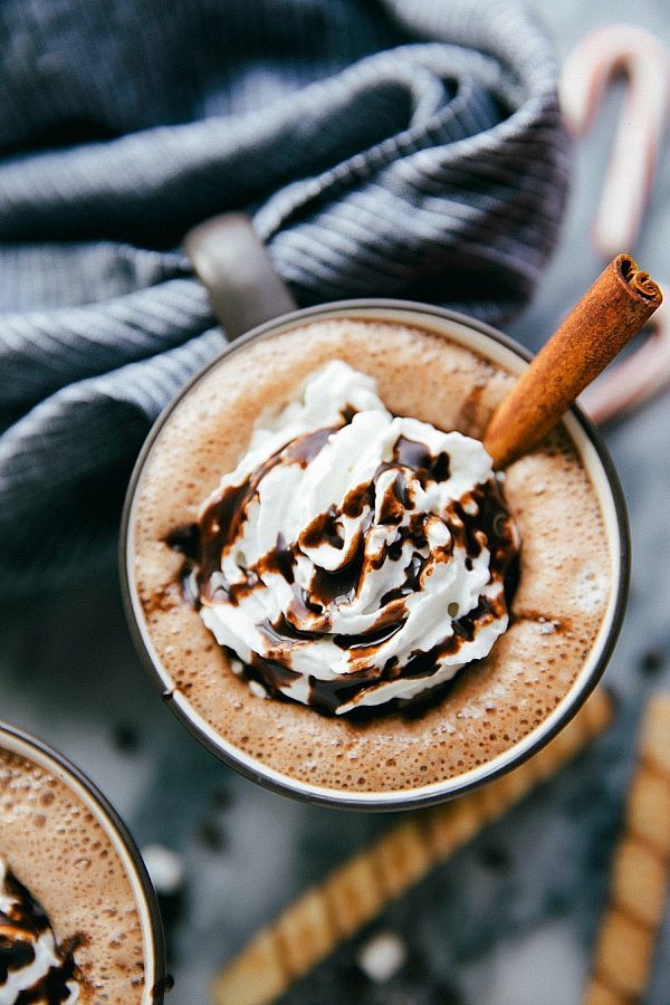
[request] From this photo, how wide is the whipped cream swirl at pixel x=351, y=552?
[reply] Just about 0.055 m.
[request] From this photo, how wide is the cinnamon stick at pixel x=573, y=357?
[reply] Just about 0.010 m.
[request] From this photo, how wide is the mug rim at pixel x=409, y=793?
[reply] Just about 0.089 m.
